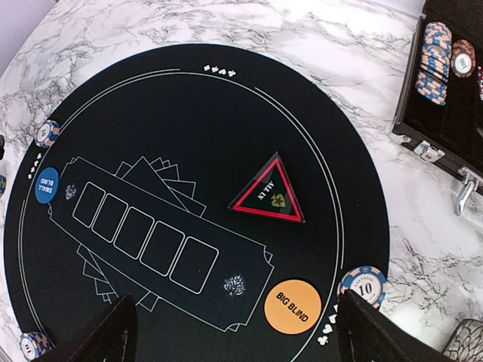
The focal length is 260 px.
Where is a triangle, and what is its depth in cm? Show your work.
Position in the image: (267, 196)
Opposite edges: (233, 209), (291, 186)
Size in pixels = √((291 - 233)² + (209 - 186)²) = 62 px
True size ≈ 5.6 cm
Depth = focal length · true size / size in pixels = 260 · 5.6 / 62 = 23.5 cm
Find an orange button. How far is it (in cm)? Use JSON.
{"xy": [292, 303], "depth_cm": 20.2}
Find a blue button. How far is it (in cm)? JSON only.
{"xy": [47, 181], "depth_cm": 27.9}
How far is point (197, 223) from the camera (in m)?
0.238
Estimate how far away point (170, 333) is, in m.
0.210
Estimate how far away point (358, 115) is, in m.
0.248
